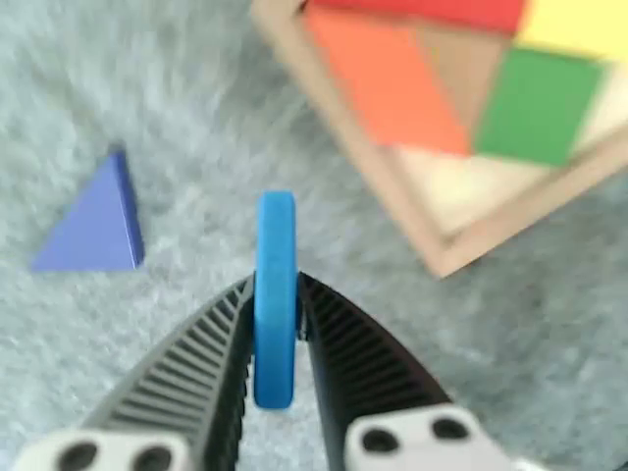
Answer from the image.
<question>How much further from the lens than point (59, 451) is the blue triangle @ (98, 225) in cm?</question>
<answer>10.7 cm</answer>
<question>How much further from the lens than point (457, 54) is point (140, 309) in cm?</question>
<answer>5.2 cm</answer>
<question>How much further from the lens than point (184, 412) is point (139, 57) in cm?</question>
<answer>7.6 cm</answer>
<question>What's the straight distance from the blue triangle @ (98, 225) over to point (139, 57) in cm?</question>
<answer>6.6 cm</answer>
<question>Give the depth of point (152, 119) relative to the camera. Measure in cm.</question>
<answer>16.4 cm</answer>
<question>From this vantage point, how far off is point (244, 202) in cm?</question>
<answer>17.7 cm</answer>
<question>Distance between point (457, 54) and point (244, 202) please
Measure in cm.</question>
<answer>9.3 cm</answer>
